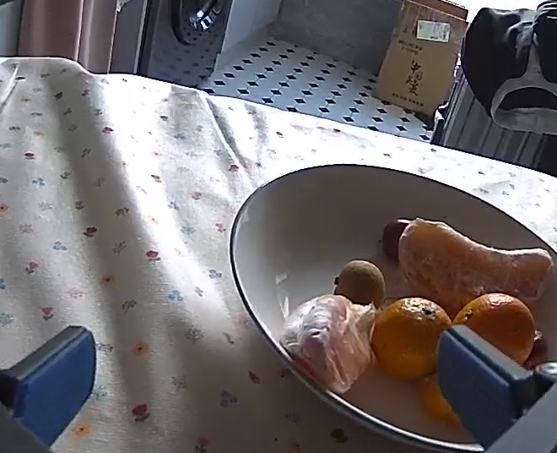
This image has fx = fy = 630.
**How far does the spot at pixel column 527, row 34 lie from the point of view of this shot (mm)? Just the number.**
1137

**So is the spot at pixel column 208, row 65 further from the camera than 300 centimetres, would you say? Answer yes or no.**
No.

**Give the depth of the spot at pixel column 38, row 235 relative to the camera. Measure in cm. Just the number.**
31.0

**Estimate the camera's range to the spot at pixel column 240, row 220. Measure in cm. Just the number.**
30.0

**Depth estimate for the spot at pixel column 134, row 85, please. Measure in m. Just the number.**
0.462

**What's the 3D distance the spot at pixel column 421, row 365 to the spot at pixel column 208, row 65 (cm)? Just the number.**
198.4

